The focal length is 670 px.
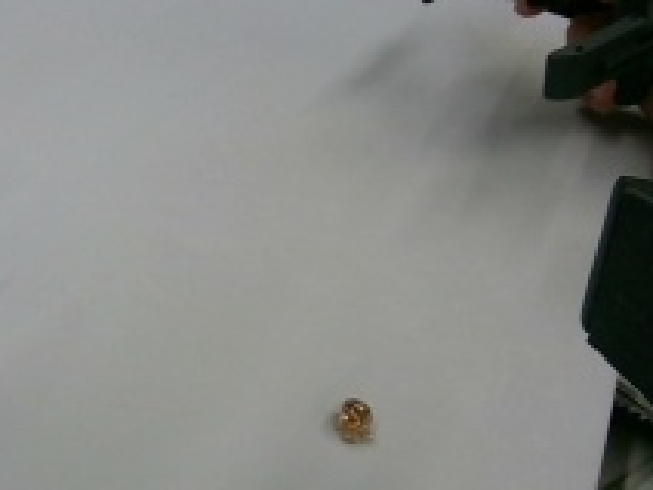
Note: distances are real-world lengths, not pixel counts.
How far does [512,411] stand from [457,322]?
0.04 m

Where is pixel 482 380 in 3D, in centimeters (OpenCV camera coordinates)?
(5.7, 5.1, 26.3)

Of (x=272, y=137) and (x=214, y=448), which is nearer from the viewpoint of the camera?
(x=214, y=448)

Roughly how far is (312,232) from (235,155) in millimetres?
62

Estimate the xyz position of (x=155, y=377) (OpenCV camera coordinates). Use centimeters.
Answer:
(-6.0, 4.7, 23.0)

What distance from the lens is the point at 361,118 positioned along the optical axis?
0.38 meters

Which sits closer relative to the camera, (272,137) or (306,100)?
(272,137)

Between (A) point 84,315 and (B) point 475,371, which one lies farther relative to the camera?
(B) point 475,371

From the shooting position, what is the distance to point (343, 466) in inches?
8.79

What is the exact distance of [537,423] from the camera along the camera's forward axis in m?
0.25

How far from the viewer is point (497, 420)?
251 mm

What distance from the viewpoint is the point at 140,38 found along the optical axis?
1.285ft

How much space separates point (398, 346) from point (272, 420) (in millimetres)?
62

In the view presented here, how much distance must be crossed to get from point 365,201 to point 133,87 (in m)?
0.14

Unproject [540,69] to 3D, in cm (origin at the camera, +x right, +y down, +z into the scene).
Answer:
(13.7, -11.5, 45.9)

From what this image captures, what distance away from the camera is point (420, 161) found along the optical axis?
1.173ft

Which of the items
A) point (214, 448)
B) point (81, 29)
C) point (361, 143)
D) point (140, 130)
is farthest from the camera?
point (81, 29)

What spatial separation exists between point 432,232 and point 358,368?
0.09 meters

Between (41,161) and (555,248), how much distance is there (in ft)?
0.80

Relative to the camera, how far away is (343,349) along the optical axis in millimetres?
258

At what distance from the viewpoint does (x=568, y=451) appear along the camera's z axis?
24.8cm

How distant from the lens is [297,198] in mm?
315

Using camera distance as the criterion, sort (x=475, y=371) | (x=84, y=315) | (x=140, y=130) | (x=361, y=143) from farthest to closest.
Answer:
(x=361, y=143) > (x=140, y=130) > (x=475, y=371) > (x=84, y=315)
